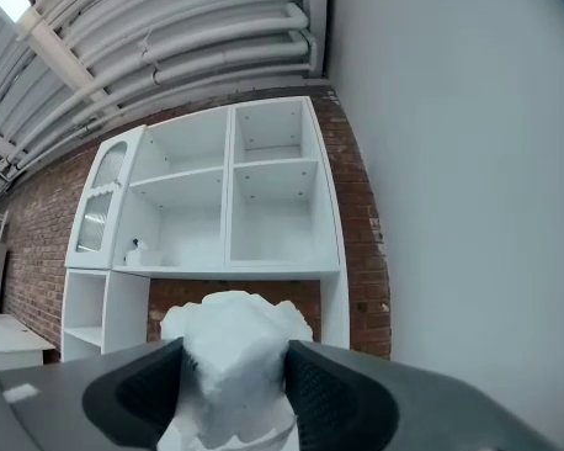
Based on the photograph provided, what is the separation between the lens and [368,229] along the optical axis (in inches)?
32.24

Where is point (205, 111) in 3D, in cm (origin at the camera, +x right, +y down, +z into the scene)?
(-28.4, -46.8, 65.5)

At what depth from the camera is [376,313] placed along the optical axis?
0.692 metres

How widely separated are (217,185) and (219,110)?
320 mm

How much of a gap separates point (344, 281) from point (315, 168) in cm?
34.2

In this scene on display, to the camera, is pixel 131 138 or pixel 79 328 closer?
pixel 79 328

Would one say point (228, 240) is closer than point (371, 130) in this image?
Yes

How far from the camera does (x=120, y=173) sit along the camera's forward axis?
542 mm

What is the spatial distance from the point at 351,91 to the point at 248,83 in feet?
2.258

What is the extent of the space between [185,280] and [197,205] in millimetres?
336

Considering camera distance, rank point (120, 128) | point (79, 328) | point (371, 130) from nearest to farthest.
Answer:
point (79, 328), point (371, 130), point (120, 128)

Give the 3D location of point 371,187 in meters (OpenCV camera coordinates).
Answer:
(0.432, -0.184, 0.894)

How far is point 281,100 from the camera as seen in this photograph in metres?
0.661

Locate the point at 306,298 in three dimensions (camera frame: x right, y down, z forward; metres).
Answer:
(0.101, 0.282, 0.700)

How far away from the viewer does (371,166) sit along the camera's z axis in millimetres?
879

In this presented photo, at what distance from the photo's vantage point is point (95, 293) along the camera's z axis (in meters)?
0.510

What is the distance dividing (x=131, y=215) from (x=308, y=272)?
63.9 cm

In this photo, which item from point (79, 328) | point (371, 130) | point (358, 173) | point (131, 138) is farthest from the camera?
point (358, 173)

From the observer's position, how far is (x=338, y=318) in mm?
438

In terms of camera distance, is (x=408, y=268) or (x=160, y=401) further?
(x=408, y=268)

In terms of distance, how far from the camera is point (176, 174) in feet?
1.792

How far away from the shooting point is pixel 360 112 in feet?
2.953

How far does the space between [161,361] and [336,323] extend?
0.475 m
